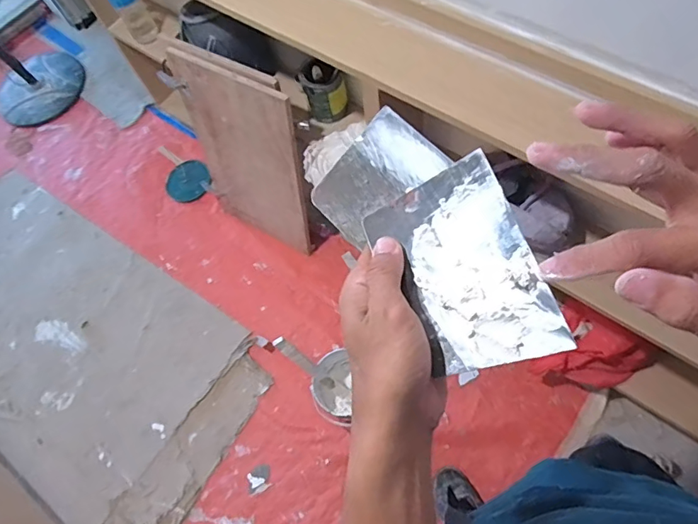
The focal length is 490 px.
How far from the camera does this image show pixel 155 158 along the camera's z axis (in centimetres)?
184.5

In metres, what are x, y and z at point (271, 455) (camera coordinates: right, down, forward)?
(-0.214, 0.535, 1.359)

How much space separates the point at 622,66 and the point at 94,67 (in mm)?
2052

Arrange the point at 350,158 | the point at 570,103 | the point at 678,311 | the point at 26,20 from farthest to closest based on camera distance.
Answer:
1. the point at 26,20
2. the point at 570,103
3. the point at 350,158
4. the point at 678,311

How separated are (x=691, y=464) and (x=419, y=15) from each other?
1253 mm

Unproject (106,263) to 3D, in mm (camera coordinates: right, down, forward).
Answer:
(-831, 5, 1678)

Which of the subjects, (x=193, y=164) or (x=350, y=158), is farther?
(x=193, y=164)

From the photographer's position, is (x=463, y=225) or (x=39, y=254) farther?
(x=39, y=254)

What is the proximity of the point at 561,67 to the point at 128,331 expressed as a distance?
1.42 metres

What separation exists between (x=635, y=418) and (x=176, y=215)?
1.55 meters

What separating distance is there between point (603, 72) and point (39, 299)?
1757 mm

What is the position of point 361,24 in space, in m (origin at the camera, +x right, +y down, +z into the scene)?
(0.023, -0.436, 0.900)

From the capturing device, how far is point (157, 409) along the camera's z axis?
4.773ft

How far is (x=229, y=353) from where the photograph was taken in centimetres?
152.4

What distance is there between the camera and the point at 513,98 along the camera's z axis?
80.4cm

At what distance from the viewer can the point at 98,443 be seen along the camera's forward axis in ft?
4.62

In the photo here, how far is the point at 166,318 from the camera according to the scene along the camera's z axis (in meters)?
1.58

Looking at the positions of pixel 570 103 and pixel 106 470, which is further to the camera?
pixel 106 470

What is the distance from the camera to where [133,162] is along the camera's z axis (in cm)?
184.6

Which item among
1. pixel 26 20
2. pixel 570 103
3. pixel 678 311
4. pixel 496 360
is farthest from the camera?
pixel 26 20

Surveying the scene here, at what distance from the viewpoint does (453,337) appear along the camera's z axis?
300mm

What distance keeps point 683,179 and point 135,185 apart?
1.85 metres

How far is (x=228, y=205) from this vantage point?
163.7 centimetres
